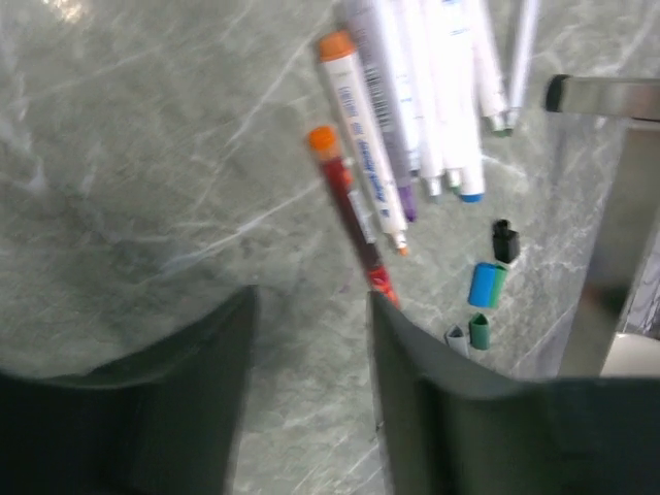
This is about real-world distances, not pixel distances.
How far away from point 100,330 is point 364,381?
15.4cm

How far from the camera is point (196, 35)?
0.398 ft

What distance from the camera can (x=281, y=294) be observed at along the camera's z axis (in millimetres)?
178

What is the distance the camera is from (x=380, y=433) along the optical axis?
0.902 feet

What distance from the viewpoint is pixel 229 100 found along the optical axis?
134mm

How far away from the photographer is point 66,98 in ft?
0.351

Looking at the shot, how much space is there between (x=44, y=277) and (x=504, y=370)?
382 millimetres

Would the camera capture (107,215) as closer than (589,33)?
Yes

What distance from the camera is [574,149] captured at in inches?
12.35

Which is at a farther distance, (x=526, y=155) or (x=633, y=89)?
(x=526, y=155)

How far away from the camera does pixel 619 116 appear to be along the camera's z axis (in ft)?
0.775

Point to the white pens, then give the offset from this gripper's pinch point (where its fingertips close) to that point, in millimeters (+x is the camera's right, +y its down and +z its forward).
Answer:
(434, 93), offset (54, -89, 35)

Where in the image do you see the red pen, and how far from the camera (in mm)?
(352, 211), 182 mm

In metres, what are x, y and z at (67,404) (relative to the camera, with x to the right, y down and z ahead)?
(-0.029, 0.017, 0.045)

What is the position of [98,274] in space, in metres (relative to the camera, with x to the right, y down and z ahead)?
(-0.073, 0.008, 0.127)

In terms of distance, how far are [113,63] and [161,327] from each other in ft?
0.289

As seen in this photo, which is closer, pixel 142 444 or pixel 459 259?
pixel 142 444

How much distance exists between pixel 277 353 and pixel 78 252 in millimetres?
97

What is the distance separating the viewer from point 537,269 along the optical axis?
0.348 metres

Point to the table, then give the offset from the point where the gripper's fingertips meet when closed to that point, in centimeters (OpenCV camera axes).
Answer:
(125, 205), offset (-5.8, -3.2, -2.4)
